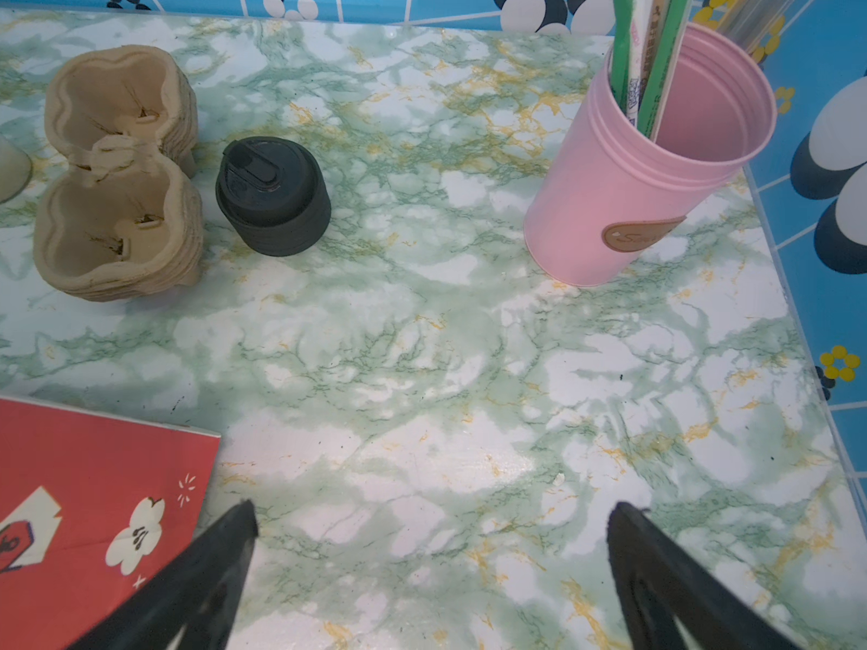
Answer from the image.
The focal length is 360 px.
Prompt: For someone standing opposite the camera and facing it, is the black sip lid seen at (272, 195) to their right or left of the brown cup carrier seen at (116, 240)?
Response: Left.

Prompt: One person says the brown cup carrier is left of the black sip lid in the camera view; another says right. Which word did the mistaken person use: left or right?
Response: Right.

